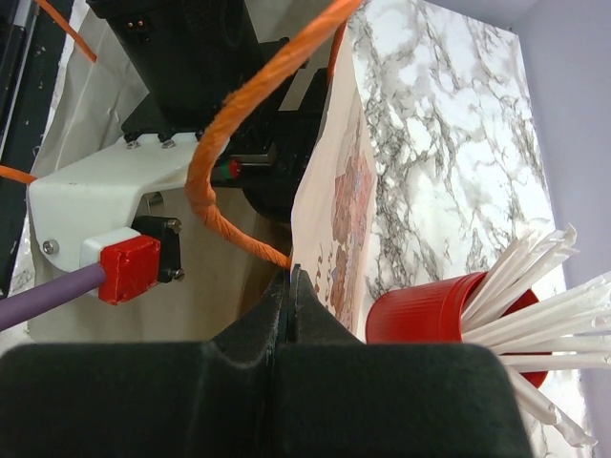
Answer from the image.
What's the z-distance of the spot at pixel (499, 170) from the camera? Measure in cm. Number only.
=> 58.8
Between the spot at pixel (499, 170) and the spot at pixel (438, 267), what's the distance? Measure in cm. Number only.
=> 21.4
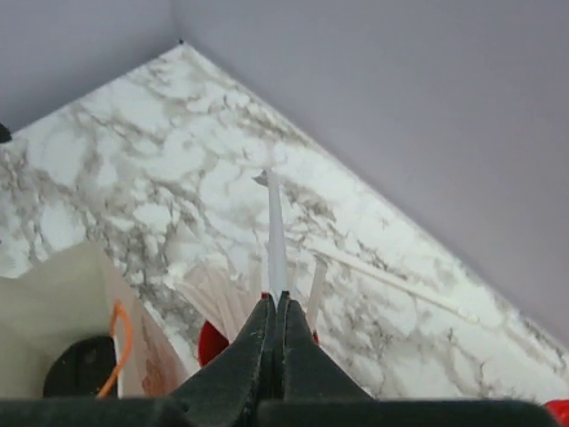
What's the z-distance of the spot at pixel (4, 101) from the camera? Measure in cm. Number only.
=> 78.0
Between the spot at pixel (194, 17) and the spot at pixel (450, 29), what's the distance? Measure in cm. Number only.
=> 49.8
